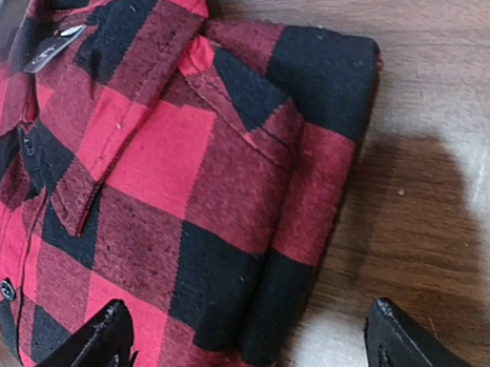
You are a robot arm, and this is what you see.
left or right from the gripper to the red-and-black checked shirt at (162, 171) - Left
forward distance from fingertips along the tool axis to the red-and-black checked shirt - 4 cm
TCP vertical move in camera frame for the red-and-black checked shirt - Up
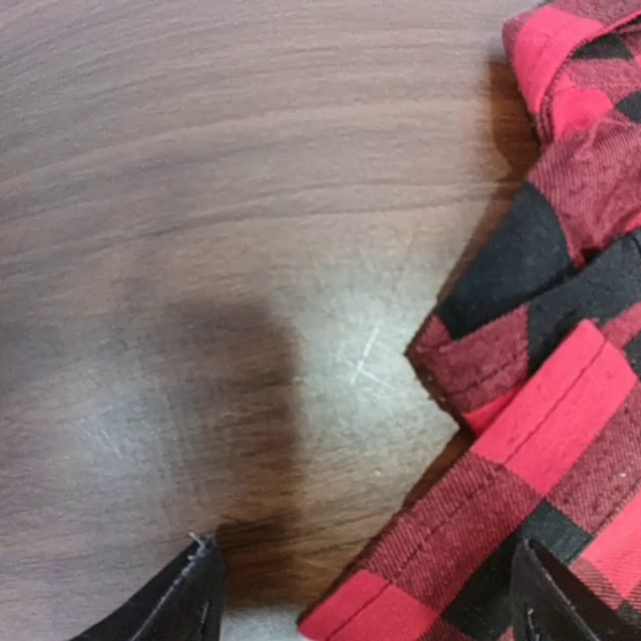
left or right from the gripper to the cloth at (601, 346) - Right
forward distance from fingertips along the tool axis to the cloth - 2 cm
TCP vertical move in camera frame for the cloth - Up
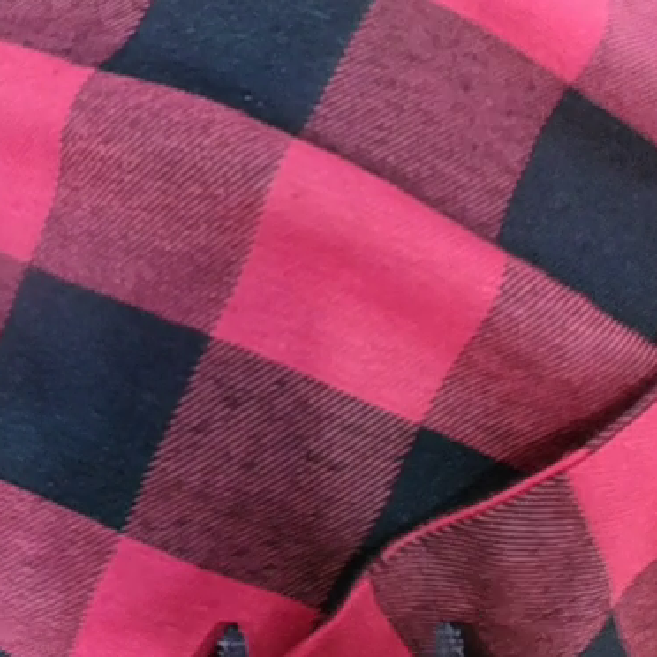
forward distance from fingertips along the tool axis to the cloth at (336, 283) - 3 cm
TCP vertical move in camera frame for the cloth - Up
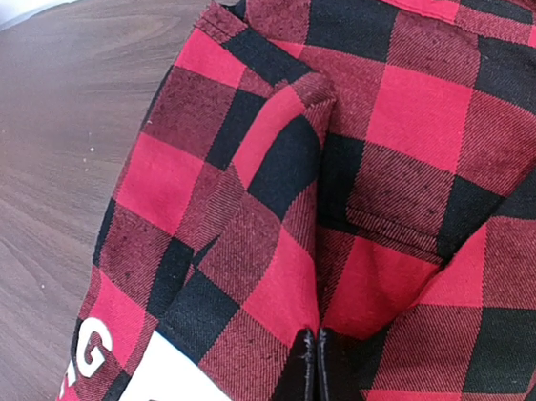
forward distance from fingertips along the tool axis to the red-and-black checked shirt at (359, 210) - 5 cm
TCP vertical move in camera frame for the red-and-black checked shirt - Up
